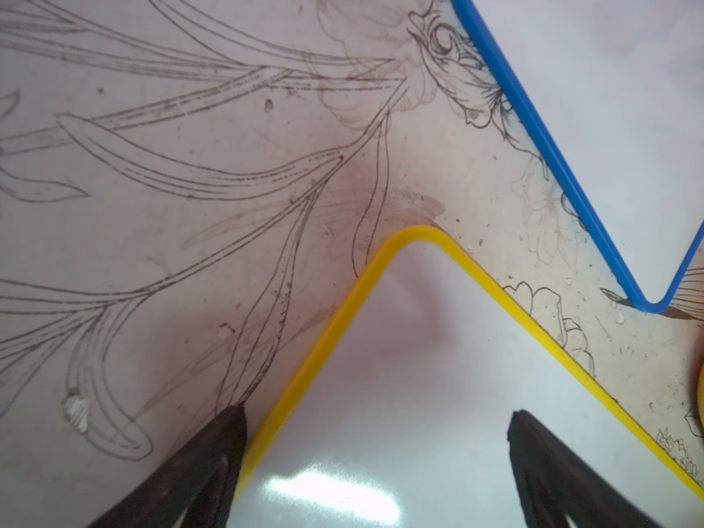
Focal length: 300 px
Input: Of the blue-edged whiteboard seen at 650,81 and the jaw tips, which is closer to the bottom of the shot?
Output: the jaw tips
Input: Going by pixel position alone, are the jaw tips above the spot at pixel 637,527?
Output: yes
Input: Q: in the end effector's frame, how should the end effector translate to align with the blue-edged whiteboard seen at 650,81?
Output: 15.6 centimeters to the right, 9.6 centimeters up
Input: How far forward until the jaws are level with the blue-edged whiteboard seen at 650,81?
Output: 13.2 centimeters
